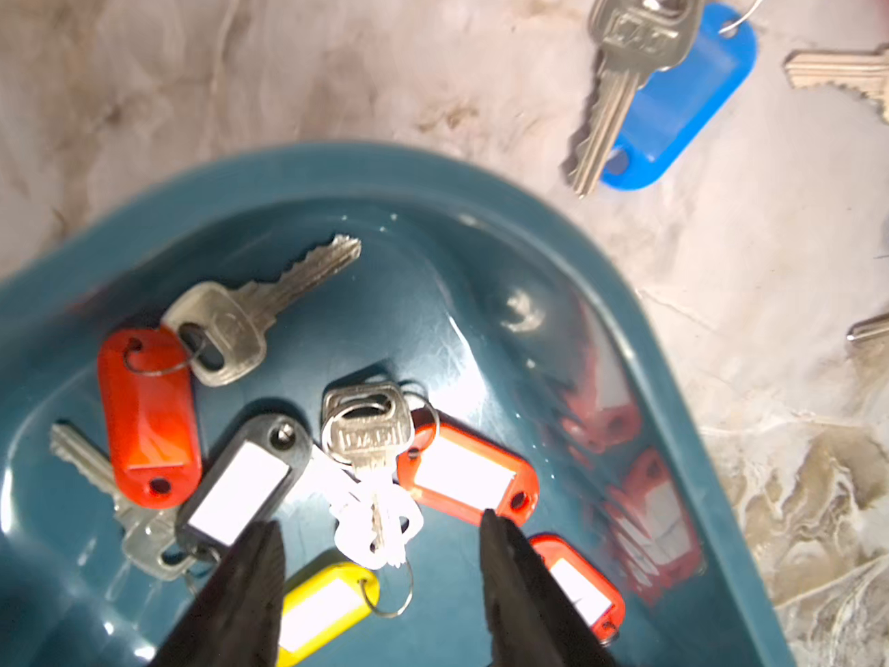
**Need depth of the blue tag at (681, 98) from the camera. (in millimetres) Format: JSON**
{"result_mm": 114}

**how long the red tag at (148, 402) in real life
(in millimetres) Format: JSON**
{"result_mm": 45}

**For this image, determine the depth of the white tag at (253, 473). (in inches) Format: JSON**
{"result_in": 4.8}

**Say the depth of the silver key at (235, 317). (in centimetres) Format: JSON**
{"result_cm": 11.5}

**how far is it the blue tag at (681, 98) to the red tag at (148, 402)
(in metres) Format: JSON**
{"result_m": 0.149}

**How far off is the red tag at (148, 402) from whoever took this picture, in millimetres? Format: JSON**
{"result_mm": 112}

